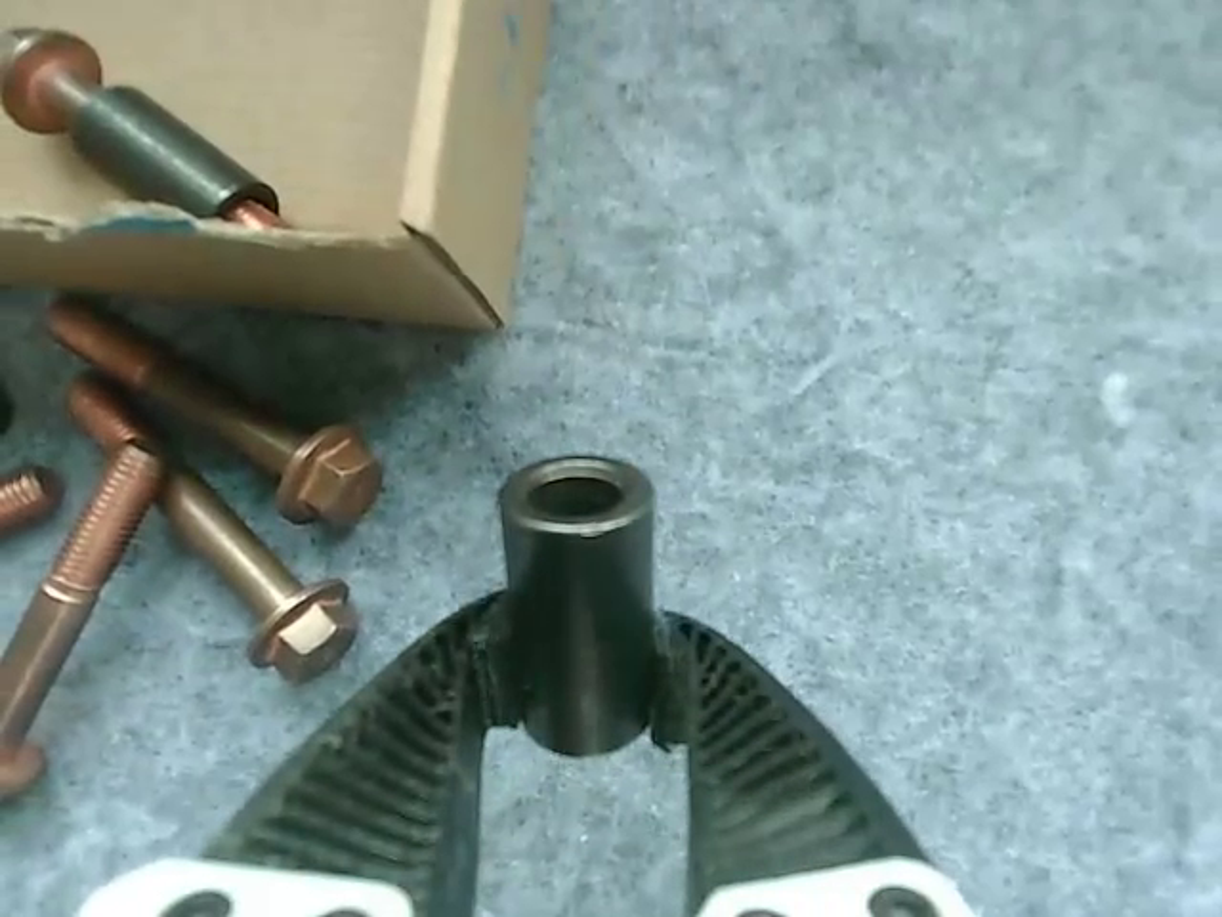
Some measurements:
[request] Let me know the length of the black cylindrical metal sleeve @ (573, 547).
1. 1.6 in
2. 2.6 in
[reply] 1
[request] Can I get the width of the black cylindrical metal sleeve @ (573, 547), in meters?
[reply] 0.018 m
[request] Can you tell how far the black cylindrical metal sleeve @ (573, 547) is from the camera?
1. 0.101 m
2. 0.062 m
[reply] 1
